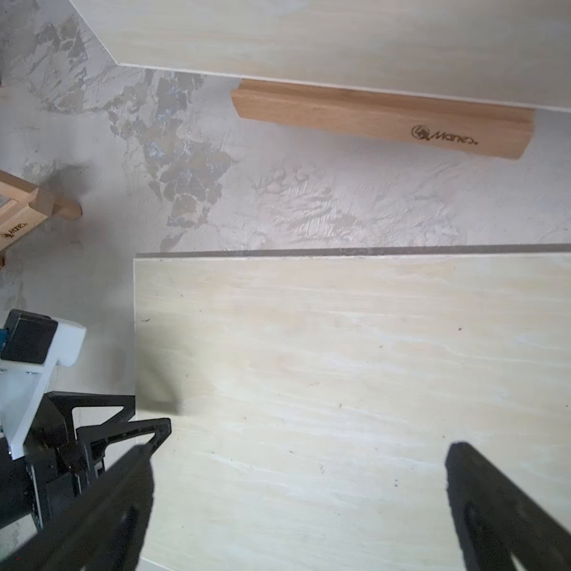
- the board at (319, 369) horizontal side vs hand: Right.
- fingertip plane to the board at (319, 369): 15 centimetres.
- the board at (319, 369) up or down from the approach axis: Down.
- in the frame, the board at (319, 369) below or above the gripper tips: Above.
